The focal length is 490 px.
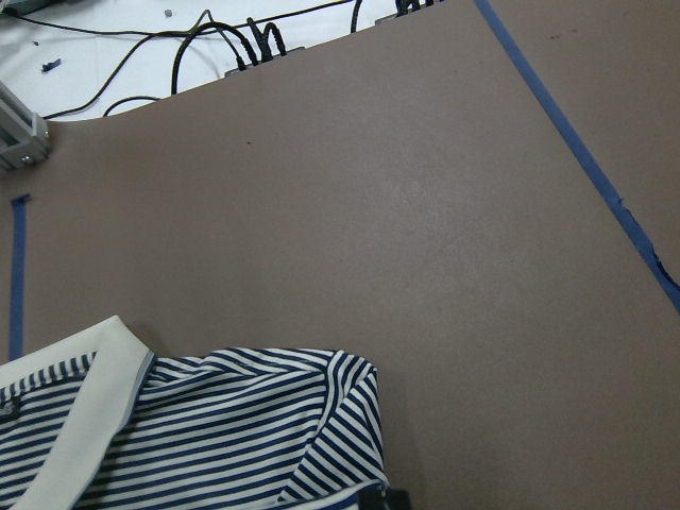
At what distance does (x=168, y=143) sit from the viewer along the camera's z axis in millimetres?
390

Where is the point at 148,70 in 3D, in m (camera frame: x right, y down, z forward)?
(-0.233, -0.221, 0.593)

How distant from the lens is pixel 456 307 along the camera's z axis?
29.6cm

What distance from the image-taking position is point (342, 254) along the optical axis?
32.3 centimetres

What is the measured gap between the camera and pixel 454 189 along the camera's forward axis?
332 millimetres

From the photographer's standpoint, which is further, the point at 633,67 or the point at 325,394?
the point at 633,67

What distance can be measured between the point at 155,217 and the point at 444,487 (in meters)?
0.262

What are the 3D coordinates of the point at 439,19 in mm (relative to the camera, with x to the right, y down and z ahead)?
(81, -194, 407)

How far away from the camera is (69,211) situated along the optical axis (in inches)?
14.66

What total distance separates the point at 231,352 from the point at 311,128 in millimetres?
180

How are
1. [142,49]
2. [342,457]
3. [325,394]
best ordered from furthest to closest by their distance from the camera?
[142,49] → [325,394] → [342,457]

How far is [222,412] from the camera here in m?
0.284

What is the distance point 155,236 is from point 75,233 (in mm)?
65

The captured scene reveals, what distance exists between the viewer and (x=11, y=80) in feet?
2.054

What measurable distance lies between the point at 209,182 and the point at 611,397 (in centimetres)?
29.4

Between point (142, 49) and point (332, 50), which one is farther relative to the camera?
point (142, 49)

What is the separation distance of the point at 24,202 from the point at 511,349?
0.371 metres

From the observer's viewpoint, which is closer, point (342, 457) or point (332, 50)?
point (342, 457)

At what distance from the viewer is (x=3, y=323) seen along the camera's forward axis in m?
0.338

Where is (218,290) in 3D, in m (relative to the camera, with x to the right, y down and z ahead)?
(-0.081, 0.025, 0.325)

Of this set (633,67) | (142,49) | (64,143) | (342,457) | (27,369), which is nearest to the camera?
(342,457)

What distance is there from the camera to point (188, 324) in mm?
318

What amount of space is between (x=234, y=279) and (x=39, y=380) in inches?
5.25
